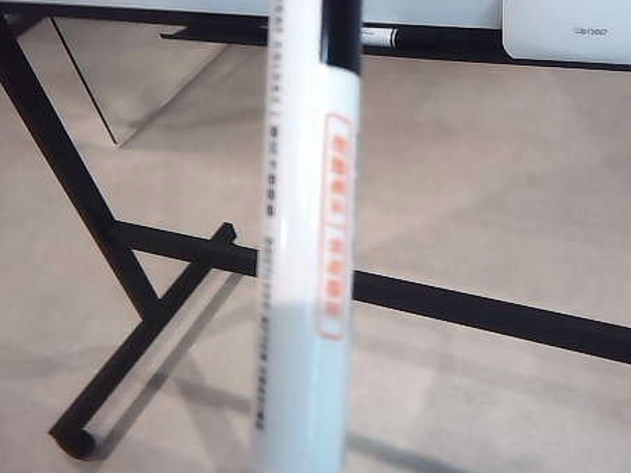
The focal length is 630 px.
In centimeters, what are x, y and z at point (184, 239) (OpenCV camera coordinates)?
(-19.7, 0.4, 97.5)

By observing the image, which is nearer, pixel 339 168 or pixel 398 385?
pixel 339 168

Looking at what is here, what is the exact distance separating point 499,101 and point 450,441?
3.315ft

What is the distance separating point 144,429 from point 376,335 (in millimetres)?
446

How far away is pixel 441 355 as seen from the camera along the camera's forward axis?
1.122 metres

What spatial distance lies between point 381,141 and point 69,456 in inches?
39.99

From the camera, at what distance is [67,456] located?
1132 millimetres

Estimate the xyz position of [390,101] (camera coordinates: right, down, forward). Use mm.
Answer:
(211, -382, 1790)

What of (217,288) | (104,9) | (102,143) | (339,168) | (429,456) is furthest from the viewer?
(102,143)

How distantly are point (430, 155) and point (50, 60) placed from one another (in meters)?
1.636

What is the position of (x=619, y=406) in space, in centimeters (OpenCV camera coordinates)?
(48.1, 27.0, 97.7)

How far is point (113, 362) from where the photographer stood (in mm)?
1140

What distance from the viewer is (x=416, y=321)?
3.900ft

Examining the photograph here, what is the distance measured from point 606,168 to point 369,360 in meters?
0.718

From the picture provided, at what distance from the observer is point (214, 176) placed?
1.691 meters

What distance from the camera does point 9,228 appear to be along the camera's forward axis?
170.1 cm

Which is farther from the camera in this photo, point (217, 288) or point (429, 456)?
point (217, 288)

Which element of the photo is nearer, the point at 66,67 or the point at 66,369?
the point at 66,369

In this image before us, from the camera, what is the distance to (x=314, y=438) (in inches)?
3.38

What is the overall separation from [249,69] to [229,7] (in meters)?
1.525

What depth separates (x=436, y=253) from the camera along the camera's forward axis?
4.308 feet

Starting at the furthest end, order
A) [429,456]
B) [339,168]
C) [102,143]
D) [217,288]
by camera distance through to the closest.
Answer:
[102,143] > [217,288] > [429,456] > [339,168]

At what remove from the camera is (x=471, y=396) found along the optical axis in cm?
104.7
